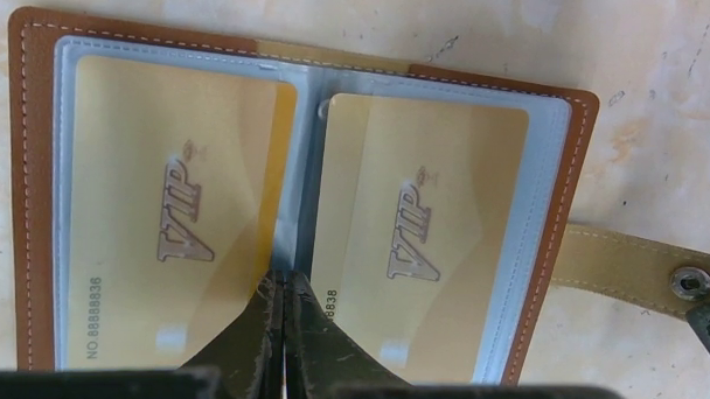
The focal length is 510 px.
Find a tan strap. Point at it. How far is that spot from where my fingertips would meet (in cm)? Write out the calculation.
Where the fingertips would meet: at (285, 285), depth ≈ 14.9 cm
Tan strap: at (615, 265), depth ≈ 15.6 cm
Ahead = object depth - fingertip depth = 15.6 - 14.9 = 0.7 cm
Right of the fingertips ≈ 10.3 cm
Down from the fingertips ≈ -0.5 cm
Distance = sqrt(ahead^2 + right^2 + down^2) = sqrt(0.7^2 + 10.3^2 + (-0.5)^2) = 10.3 cm
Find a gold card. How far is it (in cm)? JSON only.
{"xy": [423, 155], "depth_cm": 13.6}
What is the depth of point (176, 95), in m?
0.124
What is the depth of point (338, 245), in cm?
14.1
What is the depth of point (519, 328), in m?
0.164
